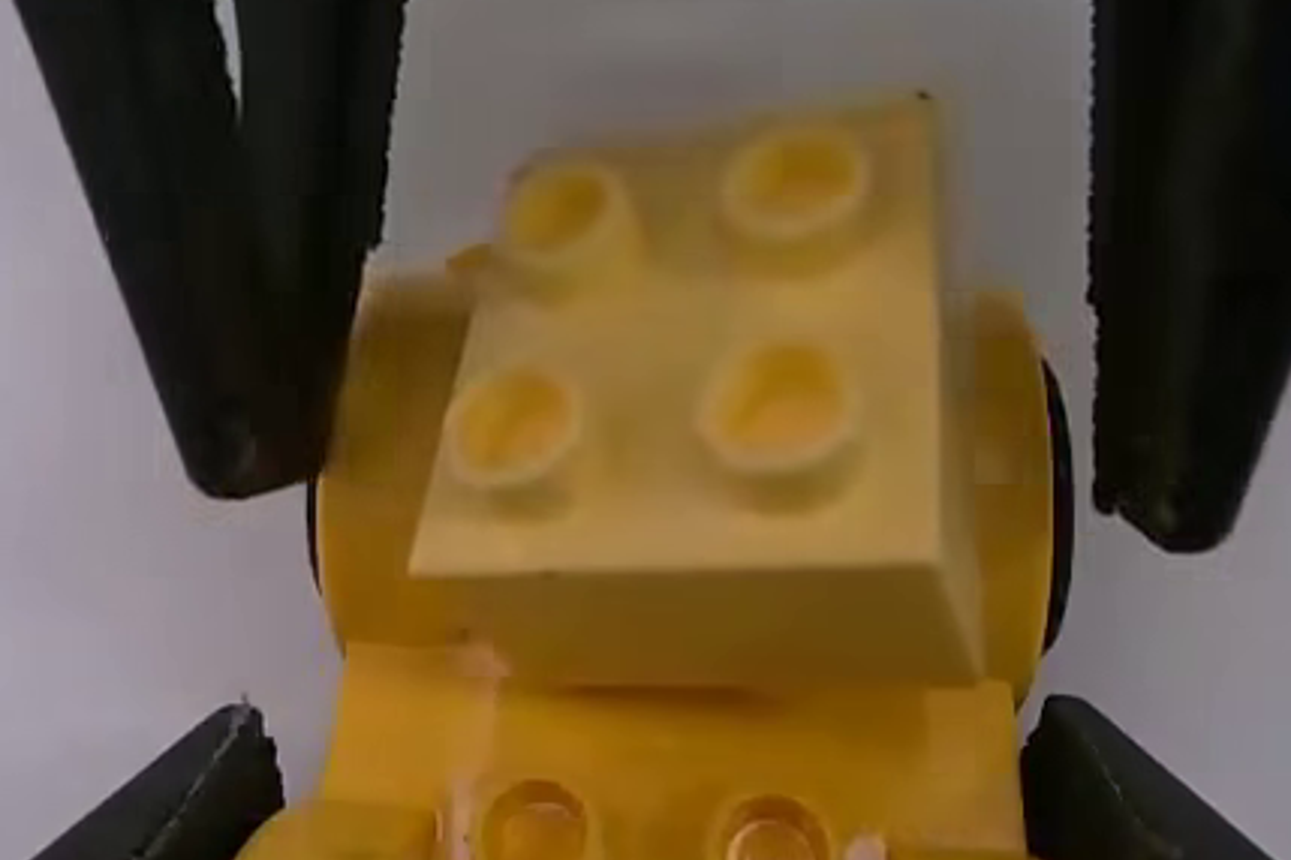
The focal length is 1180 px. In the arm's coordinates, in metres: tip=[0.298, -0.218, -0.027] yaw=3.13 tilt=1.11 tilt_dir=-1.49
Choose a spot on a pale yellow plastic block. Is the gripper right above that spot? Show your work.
Pale yellow plastic block: pixel (657, 392)
Spot straight below the gripper: (621, 777)
Error right in the image: about 0.009 m
Error up in the image: about 0.013 m
Image right, in the arm's axes = (cos(yaw), sin(yaw)) = (cos(3.13), sin(3.13)) = (-1.000, 0.012)
Image up, in the arm's axes = (-sin(yaw), cos(yaw)) = (-0.012, -1.000)
Move = error right * image right + error up * image up = 0.009 * (-1.000, 0.012) + 0.013 * (-0.012, -1.000) = (-0.009, -0.013) m
Goal = tip + move = (0.298, -0.218) + (-0.009, -0.013) = (0.289, -0.231) m
Length of the move = sqrt((-0.009)^2 + (-0.013)^2) = 0.016 m
Lined up (within 0.02 m)? 0.016 < 0.02, so yes
